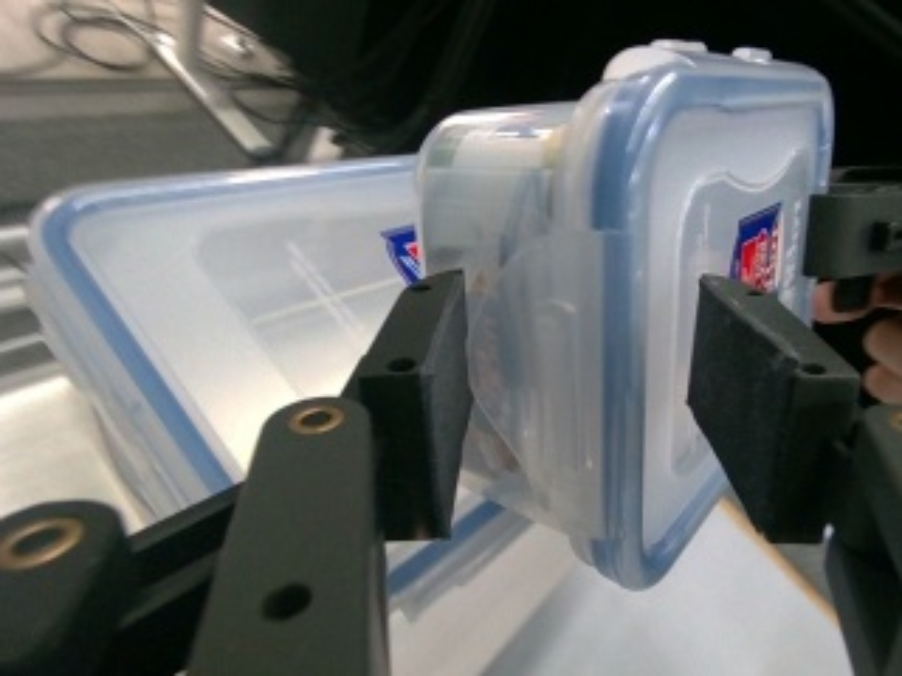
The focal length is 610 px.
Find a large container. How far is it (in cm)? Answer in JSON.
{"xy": [604, 195], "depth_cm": 9.9}
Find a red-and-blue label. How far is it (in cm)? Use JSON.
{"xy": [754, 254], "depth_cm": 16.2}
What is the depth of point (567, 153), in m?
0.102
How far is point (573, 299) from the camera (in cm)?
10.7
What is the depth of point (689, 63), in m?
0.106
